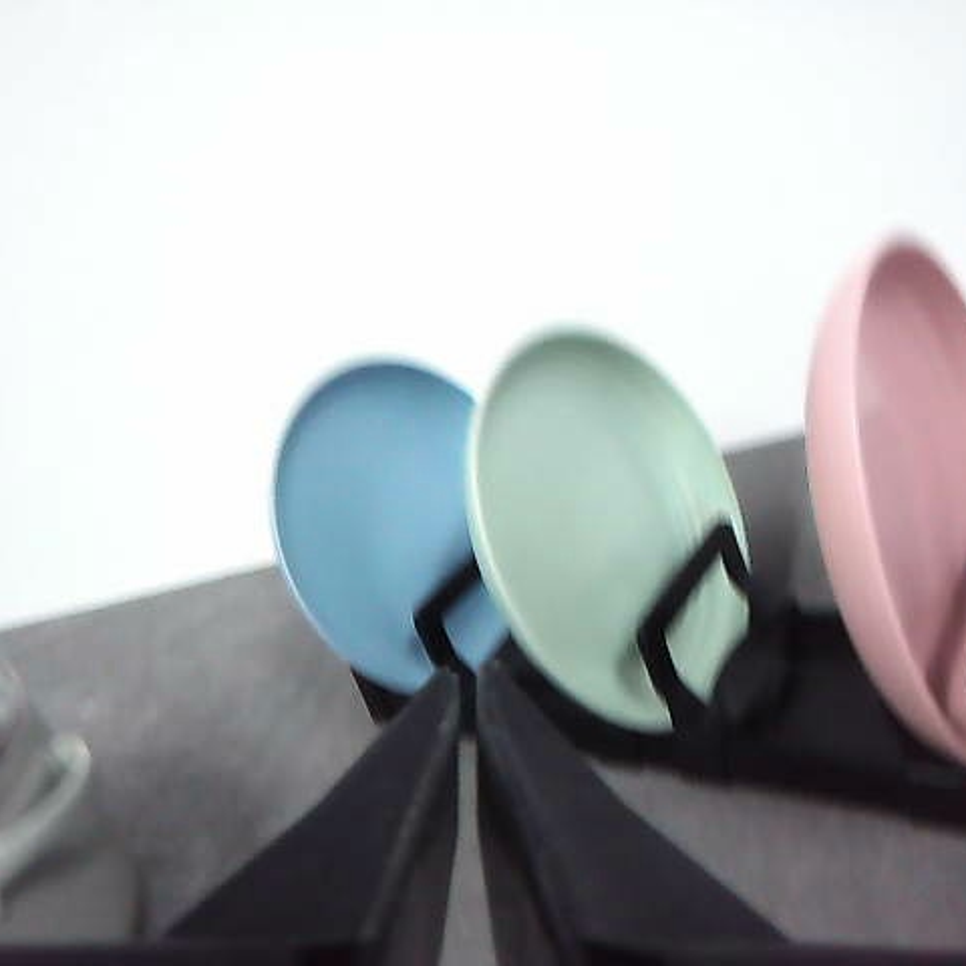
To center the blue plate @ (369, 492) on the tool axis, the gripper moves 57 millimeters left and 136 millimeters down.
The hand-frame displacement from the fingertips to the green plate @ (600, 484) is 74 millimeters right, 106 millimeters down and 348 millimeters forward.
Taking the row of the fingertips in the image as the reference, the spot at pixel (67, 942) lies below it.
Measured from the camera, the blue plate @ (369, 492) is 555 millimeters away.
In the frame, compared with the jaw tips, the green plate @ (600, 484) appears higher.
